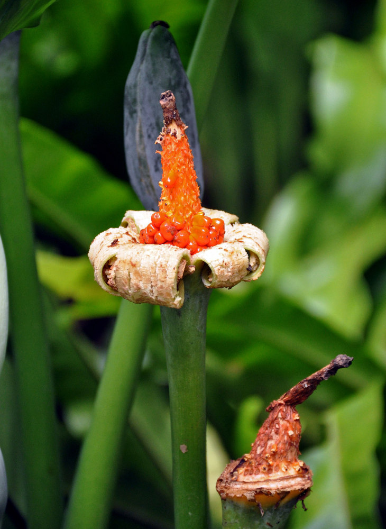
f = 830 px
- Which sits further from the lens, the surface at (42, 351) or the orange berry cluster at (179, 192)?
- the surface at (42, 351)
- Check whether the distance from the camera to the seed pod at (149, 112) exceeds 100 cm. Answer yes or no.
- no
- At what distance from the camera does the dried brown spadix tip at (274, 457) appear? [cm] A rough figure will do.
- 43 cm
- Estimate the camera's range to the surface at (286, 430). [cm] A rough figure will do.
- 43 cm
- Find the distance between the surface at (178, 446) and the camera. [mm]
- 448 mm
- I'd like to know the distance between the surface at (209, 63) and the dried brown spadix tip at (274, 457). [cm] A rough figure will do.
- 26 cm
